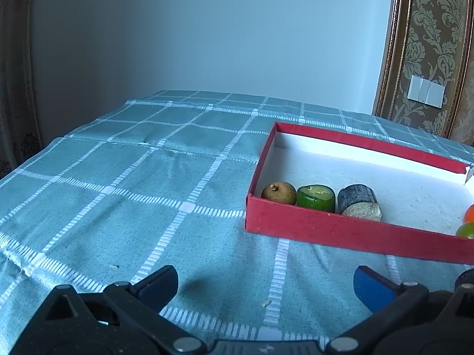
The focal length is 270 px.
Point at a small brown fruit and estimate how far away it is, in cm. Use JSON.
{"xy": [280, 191], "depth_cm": 21.4}
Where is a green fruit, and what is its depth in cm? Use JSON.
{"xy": [470, 230], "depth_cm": 19.3}
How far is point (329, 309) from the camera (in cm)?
15.5
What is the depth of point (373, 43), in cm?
71.9
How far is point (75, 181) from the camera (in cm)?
23.9
